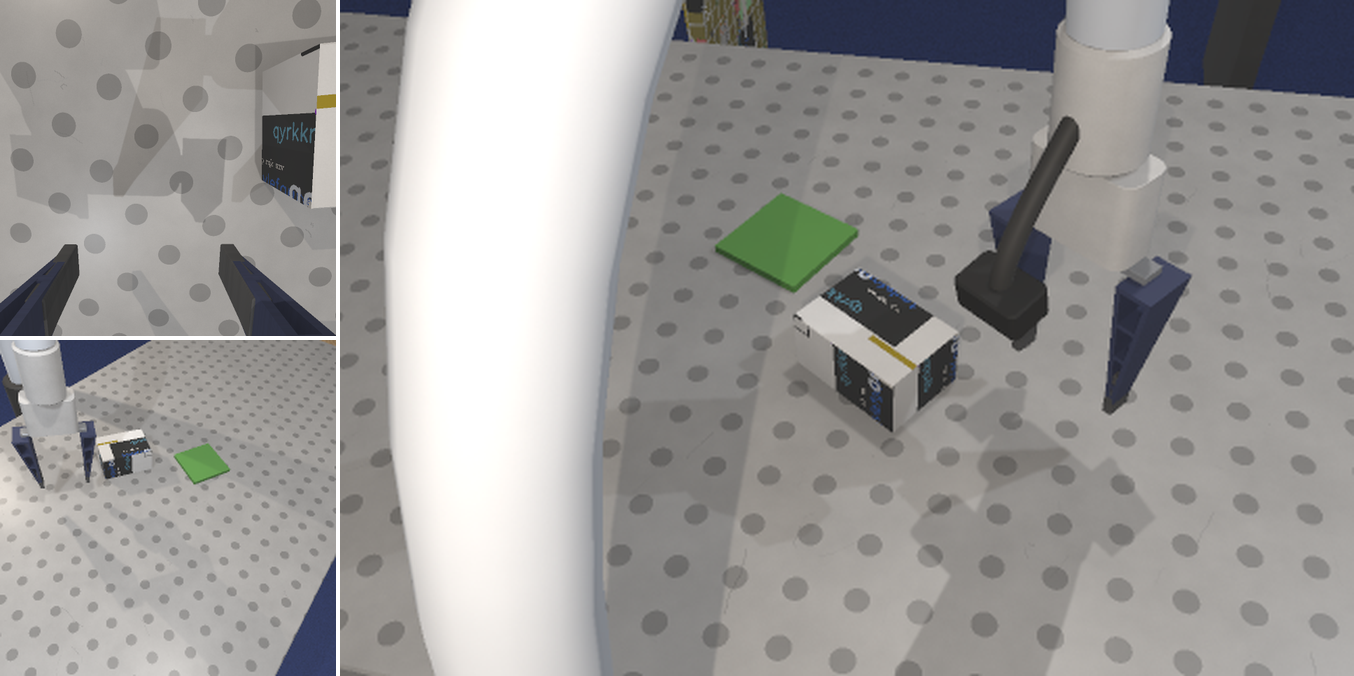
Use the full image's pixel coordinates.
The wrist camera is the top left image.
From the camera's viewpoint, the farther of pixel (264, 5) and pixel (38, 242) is pixel (38, 242).
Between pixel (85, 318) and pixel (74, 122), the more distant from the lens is pixel (85, 318).
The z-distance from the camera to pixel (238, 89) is 0.15 metres.
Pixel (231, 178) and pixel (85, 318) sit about 0.17 metres from each other.
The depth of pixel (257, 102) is 0.15 metres.
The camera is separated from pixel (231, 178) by 0.16 metres.
